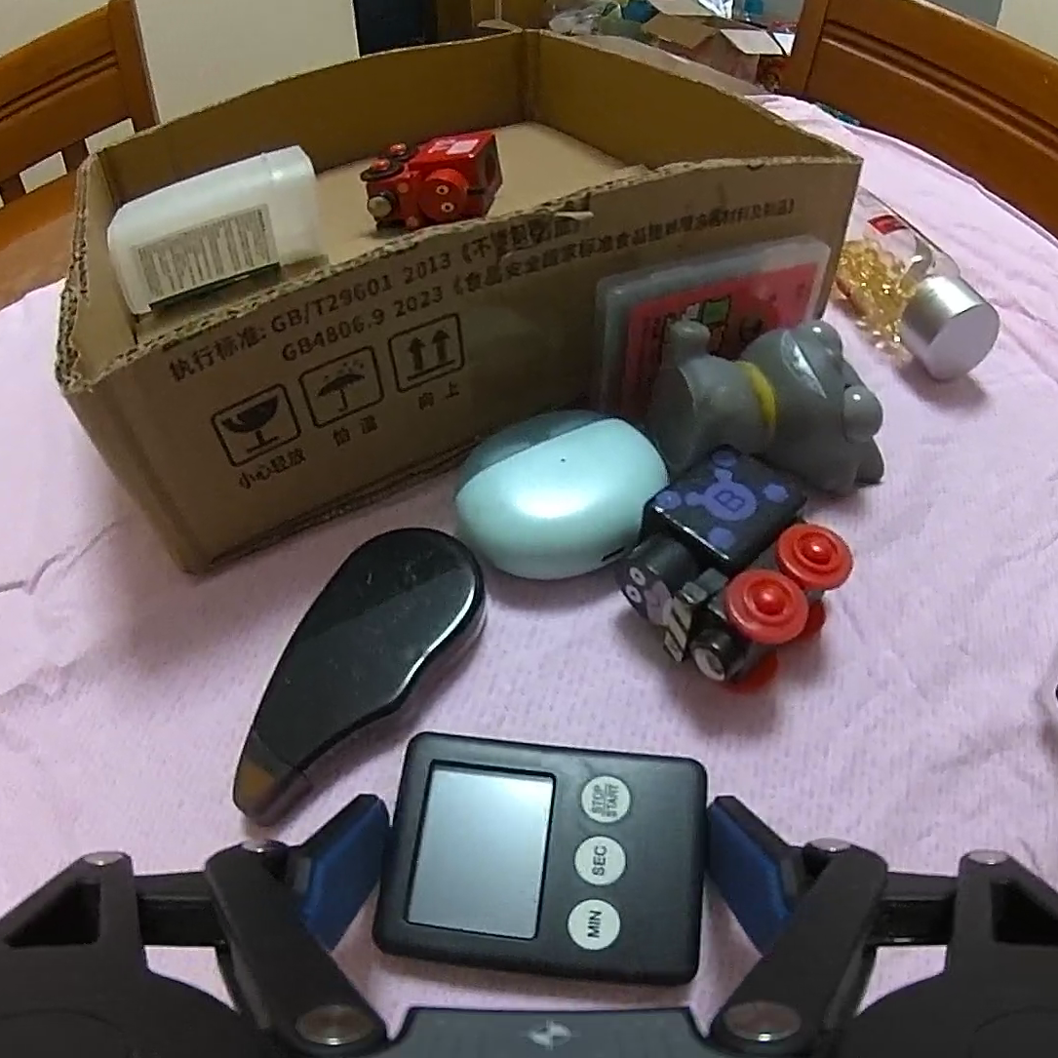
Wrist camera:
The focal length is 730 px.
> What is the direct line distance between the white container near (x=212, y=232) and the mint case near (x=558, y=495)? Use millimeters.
171mm
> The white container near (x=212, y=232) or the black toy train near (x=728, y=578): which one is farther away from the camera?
the white container
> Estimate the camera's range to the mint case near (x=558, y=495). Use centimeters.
18.1cm
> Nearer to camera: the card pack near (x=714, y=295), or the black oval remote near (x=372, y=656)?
the black oval remote
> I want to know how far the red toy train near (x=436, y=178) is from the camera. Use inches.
9.4in
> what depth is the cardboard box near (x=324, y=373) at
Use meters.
0.164m
